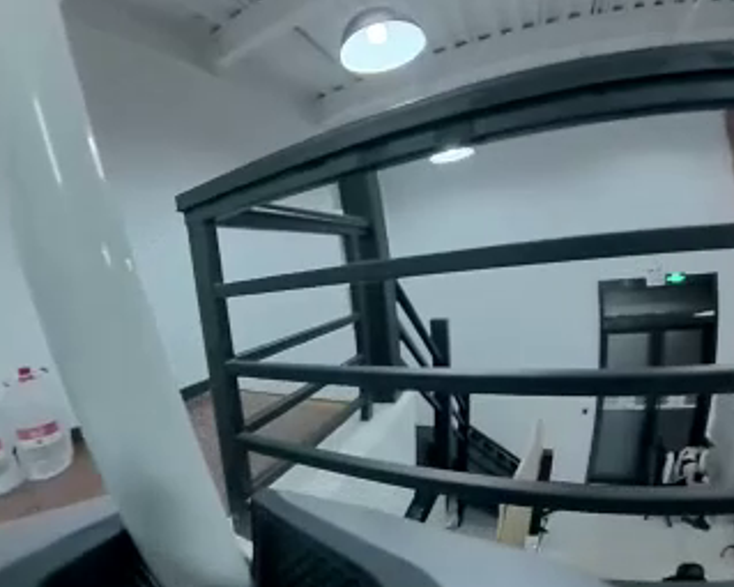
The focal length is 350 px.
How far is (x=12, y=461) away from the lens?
844mm

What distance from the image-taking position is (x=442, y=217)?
546.9cm

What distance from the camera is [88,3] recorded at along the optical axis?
1.408 metres

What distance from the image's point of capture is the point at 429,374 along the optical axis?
0.553 metres

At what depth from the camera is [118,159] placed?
5.464 ft

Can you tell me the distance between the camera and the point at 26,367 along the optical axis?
1.066 meters

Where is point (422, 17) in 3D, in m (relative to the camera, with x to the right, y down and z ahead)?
(0.697, -2.488, 2.943)

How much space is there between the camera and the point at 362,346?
1498mm

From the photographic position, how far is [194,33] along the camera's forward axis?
7.532ft

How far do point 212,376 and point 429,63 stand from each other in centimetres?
410.4

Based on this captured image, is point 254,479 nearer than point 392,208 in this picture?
Yes

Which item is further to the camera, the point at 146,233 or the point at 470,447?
the point at 470,447

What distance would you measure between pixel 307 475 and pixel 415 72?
406.1 centimetres

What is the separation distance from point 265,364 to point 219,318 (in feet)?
0.487

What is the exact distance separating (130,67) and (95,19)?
0.419 meters

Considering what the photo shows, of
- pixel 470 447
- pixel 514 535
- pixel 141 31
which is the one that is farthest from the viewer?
pixel 470 447

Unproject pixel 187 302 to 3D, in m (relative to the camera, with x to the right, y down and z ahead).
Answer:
(-1.182, 0.053, 2.118)

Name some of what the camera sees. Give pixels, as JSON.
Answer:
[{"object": "white pole", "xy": [100, 339]}]
